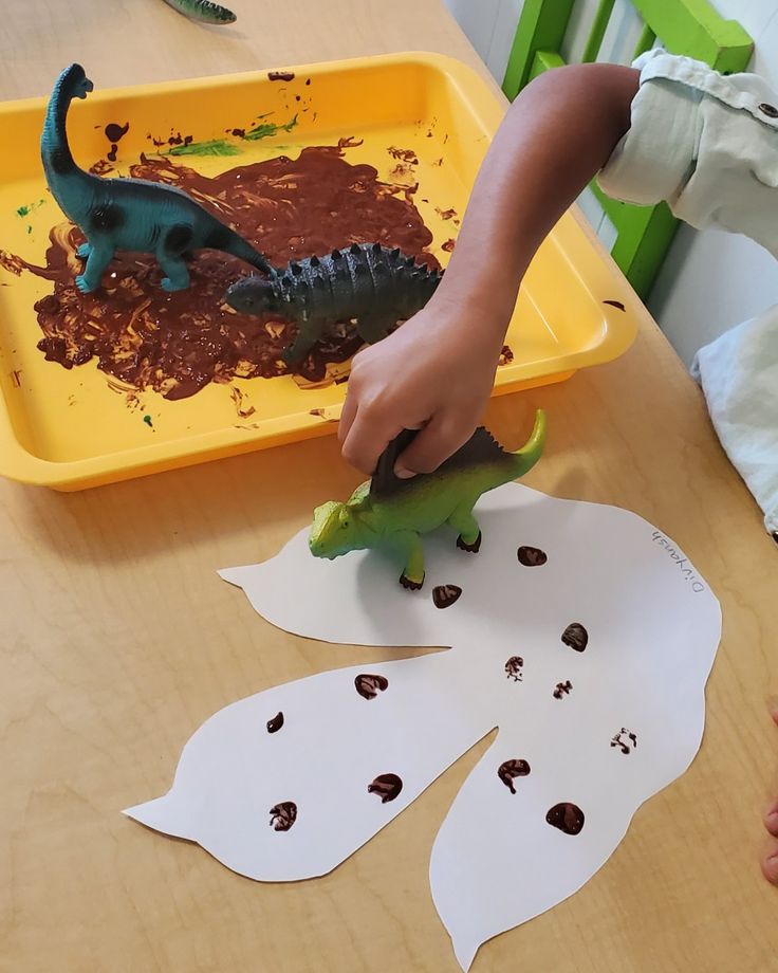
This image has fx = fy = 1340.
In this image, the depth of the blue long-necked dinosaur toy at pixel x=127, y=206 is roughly 0.840 m.
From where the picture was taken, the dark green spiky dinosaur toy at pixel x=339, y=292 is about 0.835 m away.
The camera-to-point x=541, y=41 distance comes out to 1.118 m.
